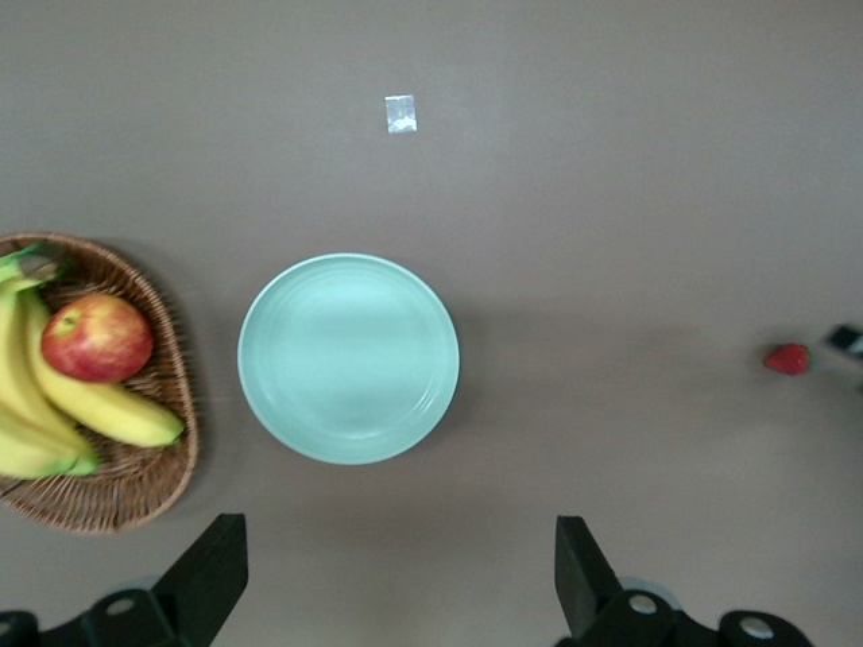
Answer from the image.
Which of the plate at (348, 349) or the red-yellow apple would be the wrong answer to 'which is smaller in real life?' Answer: the plate
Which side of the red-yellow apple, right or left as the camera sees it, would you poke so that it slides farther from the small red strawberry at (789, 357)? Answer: right
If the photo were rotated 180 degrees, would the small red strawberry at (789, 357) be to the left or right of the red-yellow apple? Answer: left
